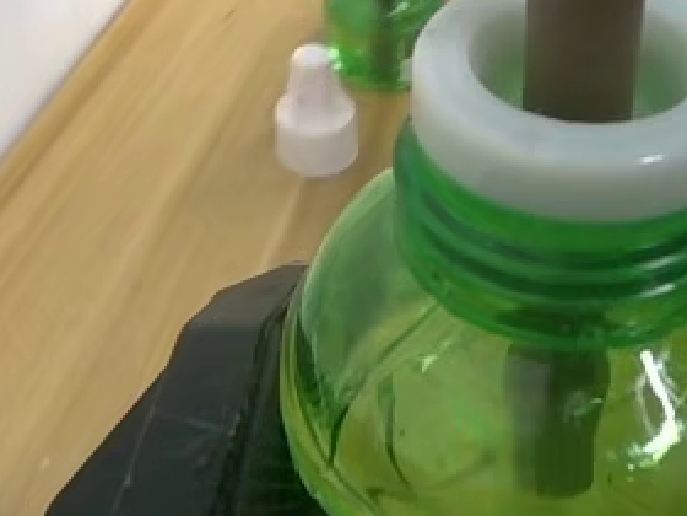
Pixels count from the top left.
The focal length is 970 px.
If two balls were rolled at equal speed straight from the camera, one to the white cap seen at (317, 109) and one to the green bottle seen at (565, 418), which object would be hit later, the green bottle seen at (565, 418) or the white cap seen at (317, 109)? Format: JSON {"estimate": "the white cap"}
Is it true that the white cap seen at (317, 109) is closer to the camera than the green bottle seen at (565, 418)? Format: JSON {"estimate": "no"}
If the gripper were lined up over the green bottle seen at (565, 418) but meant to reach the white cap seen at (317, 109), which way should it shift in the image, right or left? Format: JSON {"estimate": "left"}
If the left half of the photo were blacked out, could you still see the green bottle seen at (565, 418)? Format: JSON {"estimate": "yes"}
